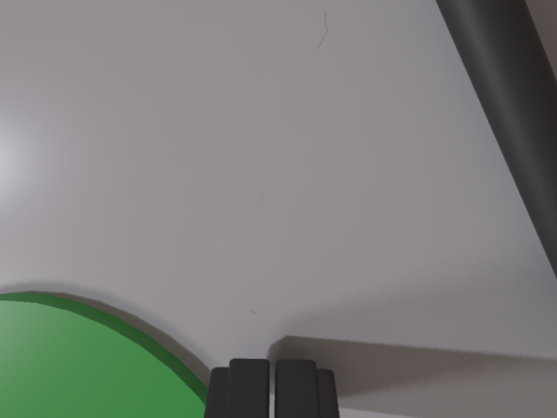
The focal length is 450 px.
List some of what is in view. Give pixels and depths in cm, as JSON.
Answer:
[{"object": "pen", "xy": [534, 137], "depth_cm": 6.4}, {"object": "coaster", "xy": [55, 399], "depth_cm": 10.9}]

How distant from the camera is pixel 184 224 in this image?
9.1cm

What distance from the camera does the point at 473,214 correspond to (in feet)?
0.26

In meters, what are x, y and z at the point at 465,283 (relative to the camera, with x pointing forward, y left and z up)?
(0.083, -0.034, -0.014)

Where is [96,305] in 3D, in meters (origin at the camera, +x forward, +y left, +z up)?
(0.102, 0.042, -0.022)

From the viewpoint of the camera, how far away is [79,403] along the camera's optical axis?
10.8 centimetres

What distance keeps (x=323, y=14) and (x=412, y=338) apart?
6.2cm

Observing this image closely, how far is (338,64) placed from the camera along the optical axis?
7.6 centimetres

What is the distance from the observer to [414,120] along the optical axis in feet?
0.25

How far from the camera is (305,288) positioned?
0.09m

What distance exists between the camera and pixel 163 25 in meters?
0.08

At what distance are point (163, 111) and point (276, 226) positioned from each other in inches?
1.19

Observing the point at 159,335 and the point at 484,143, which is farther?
the point at 159,335

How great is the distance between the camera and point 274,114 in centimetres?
8.0

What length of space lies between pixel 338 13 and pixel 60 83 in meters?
0.05

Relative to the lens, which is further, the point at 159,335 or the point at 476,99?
the point at 159,335
